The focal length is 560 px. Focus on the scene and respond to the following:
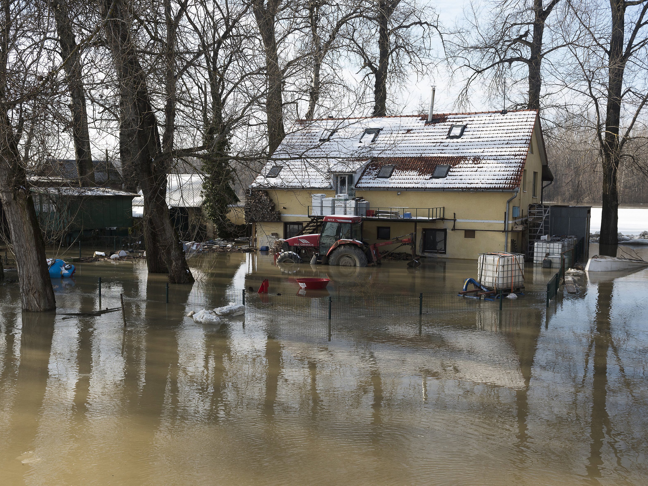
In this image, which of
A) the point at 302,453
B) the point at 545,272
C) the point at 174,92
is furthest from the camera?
the point at 545,272

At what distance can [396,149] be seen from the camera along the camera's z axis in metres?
29.8

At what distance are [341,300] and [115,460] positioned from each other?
10181mm

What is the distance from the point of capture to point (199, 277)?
68.9ft

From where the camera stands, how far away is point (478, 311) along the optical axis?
1529 cm

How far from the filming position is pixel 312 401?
28.6 ft

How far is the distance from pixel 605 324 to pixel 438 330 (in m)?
4.33

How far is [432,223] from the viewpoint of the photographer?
89.9 ft

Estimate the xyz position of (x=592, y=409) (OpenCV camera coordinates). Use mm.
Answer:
(4084, 2531, 8588)

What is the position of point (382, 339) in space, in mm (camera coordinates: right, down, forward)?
(1283, 2124, 12340)

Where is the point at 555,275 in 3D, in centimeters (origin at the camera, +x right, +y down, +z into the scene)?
(682, 97, 1663)

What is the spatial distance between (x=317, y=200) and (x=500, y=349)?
54.8ft

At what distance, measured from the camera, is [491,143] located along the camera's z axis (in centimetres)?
2792

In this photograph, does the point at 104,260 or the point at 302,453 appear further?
the point at 104,260

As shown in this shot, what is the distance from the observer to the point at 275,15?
53.3ft

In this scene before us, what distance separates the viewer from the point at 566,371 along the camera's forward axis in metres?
10.3

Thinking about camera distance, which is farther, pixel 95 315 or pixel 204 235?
pixel 204 235

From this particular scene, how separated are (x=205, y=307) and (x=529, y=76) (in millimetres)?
28635

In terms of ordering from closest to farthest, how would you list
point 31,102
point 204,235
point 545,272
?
1. point 31,102
2. point 545,272
3. point 204,235

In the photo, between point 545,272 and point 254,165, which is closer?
point 254,165

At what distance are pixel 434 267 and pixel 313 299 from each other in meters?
9.18

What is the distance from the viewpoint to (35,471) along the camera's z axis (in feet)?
21.1

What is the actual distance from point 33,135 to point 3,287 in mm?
8205
